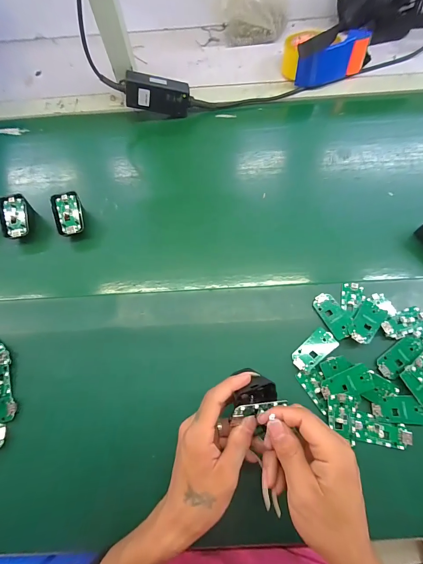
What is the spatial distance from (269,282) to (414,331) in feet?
0.658

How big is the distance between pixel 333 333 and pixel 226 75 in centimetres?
57.1

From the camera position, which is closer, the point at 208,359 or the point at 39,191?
the point at 208,359

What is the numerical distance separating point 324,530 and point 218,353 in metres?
0.206

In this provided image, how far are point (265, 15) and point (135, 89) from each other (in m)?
0.365

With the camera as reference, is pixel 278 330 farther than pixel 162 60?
No

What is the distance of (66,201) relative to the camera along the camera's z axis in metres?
0.432

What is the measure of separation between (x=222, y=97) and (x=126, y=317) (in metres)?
0.484

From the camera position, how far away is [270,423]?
244 mm

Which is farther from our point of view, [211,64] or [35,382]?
[211,64]

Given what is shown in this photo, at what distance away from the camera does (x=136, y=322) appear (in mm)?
385

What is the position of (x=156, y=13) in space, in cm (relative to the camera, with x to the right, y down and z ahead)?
(-13.0, -63.4, 62.9)

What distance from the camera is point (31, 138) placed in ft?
1.772

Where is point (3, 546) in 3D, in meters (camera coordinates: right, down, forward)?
(-0.241, 0.306, 0.309)

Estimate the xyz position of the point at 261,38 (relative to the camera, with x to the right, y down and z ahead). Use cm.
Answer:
(11.6, -56.1, 61.3)

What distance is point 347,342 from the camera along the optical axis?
0.351 meters

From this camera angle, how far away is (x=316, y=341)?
0.356m

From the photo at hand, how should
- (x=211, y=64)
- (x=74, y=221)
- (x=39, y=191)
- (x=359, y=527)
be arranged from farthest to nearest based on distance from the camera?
(x=211, y=64) → (x=39, y=191) → (x=74, y=221) → (x=359, y=527)

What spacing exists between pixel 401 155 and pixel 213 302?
0.441m

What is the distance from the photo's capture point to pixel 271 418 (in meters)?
0.244

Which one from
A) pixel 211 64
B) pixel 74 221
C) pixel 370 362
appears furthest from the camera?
pixel 211 64

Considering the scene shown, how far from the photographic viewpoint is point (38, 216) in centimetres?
46.3

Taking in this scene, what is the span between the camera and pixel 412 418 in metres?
0.324
